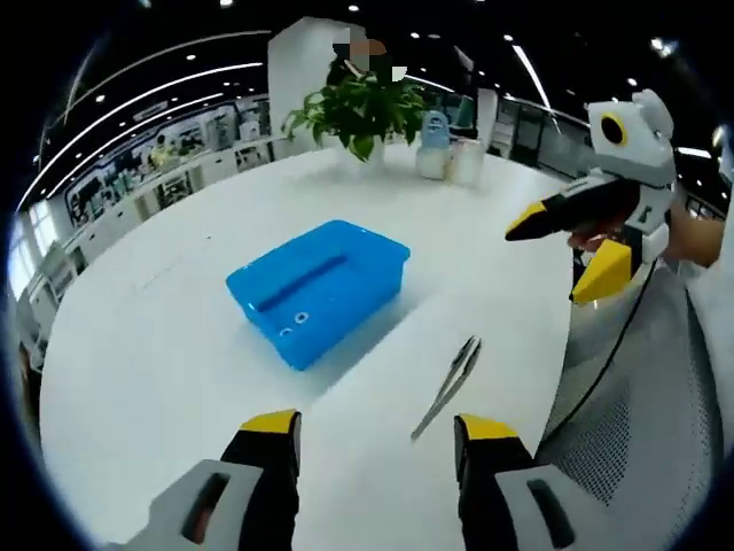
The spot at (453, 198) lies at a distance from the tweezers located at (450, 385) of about 47.7 cm.
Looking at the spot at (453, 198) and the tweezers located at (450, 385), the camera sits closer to the tweezers located at (450, 385).
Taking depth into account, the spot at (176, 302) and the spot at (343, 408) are 29.0 cm apart.
